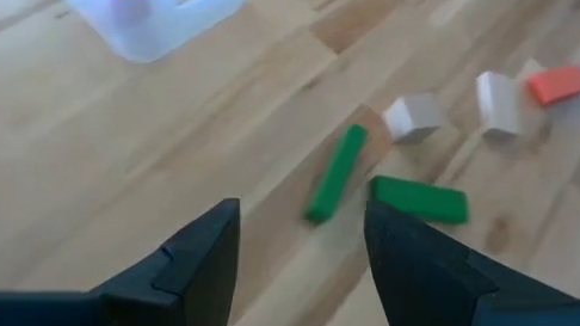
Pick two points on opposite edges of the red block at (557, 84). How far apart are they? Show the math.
Actual size ≈ 3.3 cm
Opposite edges: (552, 69), (563, 99)
Apparent size = √((563 − 552)² + (99 − 69)²) = 32 px
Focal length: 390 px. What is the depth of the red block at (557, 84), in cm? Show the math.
Distance from the camera = focal length × actual size ÷ apparent size = 390 × 3.3 ÷ 32 = 40.2 cm
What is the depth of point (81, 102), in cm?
27.6
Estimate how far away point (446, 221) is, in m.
0.294
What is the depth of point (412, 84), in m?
0.351
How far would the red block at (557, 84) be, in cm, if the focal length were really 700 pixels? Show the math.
Distance from the camera = focal length × actual size ÷ apparent size = 700 × 3.3 ÷ 32 = 72.2 cm
